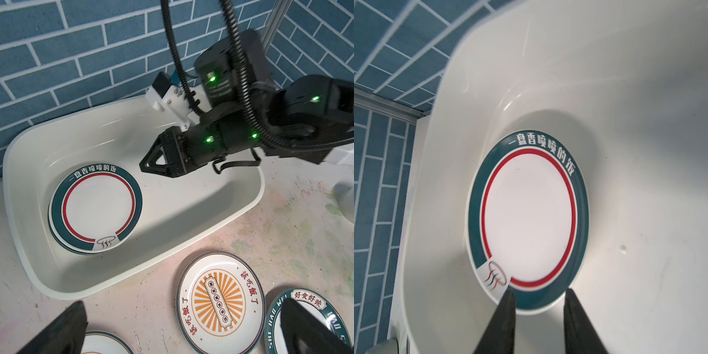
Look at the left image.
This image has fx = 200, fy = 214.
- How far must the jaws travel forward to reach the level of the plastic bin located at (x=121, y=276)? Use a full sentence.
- The axial distance from the jaws to the plastic bin located at (x=121, y=276) is 0.164 metres.
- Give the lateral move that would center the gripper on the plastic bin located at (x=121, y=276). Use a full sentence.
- The sideways correction needed to align the end effector with the plastic bin located at (x=121, y=276) is 0.093 metres to the left.
